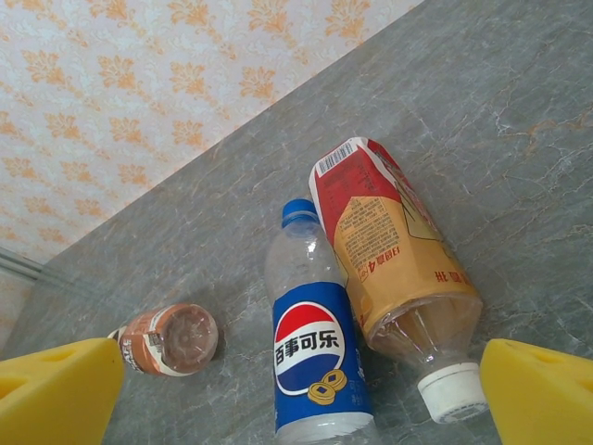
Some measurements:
If the brown bottle at [171, 340] must end up exactly halfway across the photo, which way does it travel, left or right?
Right
A crop window is centered on the brown bottle at [171, 340]. To re-center it on the blue Pepsi bottle at [321, 398], which way should it slide, left or right?
Right
If an ultrasonic sensor beside the lens pinged both, which echo would return last: the brown bottle at [171, 340] or the blue Pepsi bottle at [321, 398]?
The brown bottle
Stretching a string straight from the camera to each, which of the blue Pepsi bottle at [321, 398] or the brown bottle at [171, 340] needs less string?
The blue Pepsi bottle
